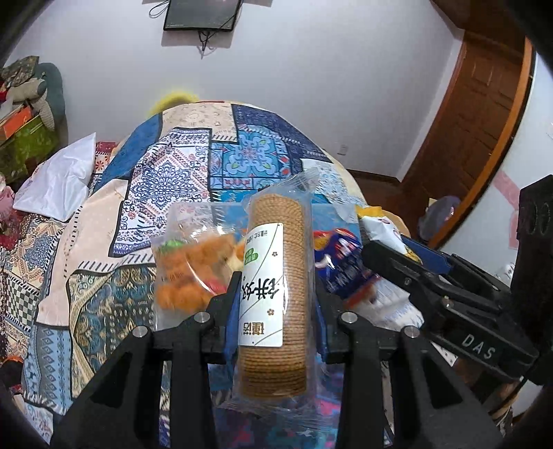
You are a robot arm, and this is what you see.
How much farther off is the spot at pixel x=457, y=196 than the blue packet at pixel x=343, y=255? 110.2 cm.
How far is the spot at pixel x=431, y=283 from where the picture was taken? About 8.7 cm from the camera.
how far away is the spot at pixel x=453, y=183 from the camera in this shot Somewhere near 134.5 cm.
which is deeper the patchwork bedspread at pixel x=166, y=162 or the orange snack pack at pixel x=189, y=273 I'd go with the patchwork bedspread.
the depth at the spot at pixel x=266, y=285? 9.0 cm or so.
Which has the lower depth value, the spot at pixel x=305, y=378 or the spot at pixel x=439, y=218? The spot at pixel x=305, y=378 is nearer.
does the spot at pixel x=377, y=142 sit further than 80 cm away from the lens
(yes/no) yes
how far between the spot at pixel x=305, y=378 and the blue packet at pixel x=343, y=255 14.9 cm or so.
